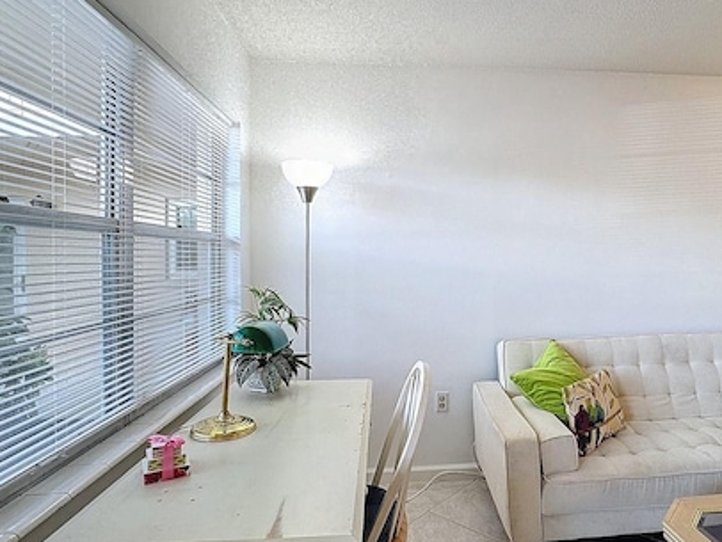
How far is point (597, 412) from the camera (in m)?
2.281
